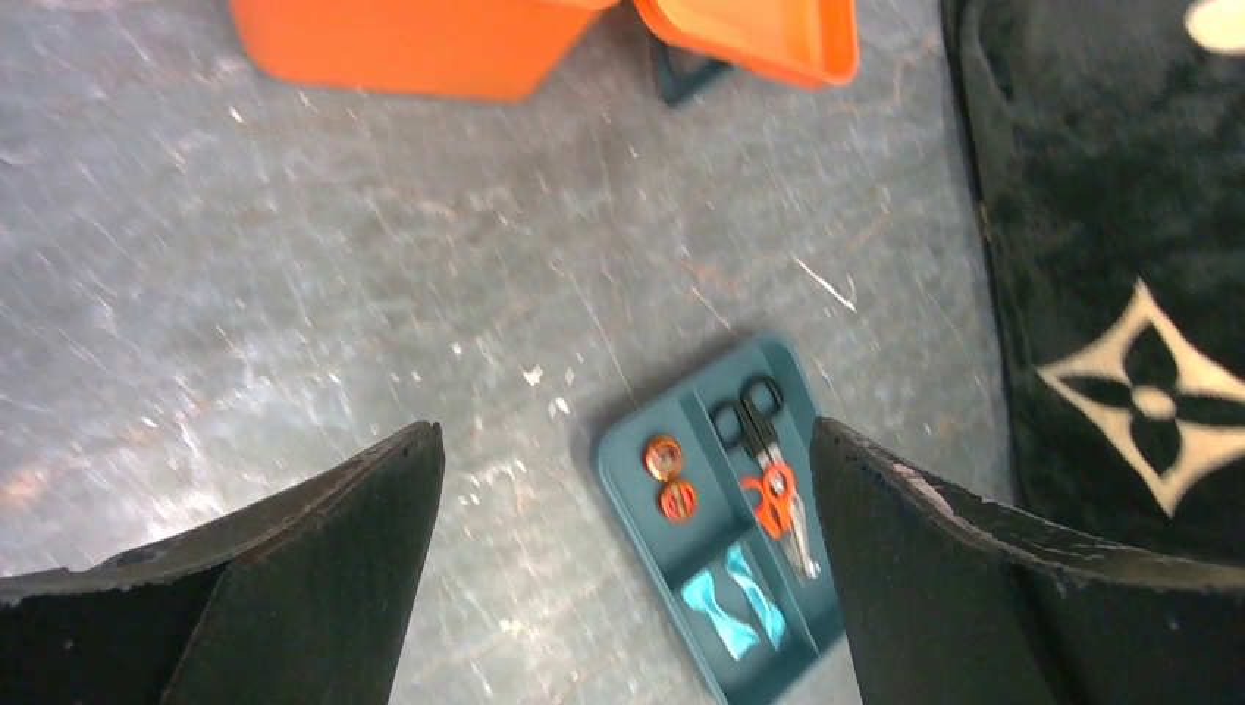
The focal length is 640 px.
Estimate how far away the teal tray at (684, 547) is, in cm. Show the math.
Actual size ≈ 20.9 cm
Edges: (680, 382), (818, 655)
Apparent size = √((818 − 680)² + (655 − 382)²) = 306 px
Depth = focal length × actual size / apparent size = 640 × 20.9 / 306 = 43.7 cm
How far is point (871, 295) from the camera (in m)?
0.486
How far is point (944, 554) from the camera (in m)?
0.085
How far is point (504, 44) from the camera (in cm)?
29.1
